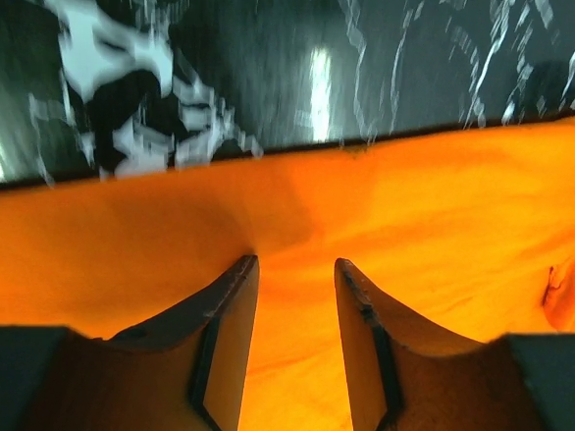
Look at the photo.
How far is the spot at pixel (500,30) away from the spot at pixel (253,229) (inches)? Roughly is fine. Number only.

5

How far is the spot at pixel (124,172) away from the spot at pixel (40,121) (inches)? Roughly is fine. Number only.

1

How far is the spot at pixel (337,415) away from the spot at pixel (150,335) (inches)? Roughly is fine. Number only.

7

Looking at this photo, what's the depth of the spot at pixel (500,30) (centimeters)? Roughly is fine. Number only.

15

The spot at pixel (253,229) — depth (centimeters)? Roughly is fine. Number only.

14

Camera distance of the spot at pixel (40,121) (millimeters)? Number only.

104

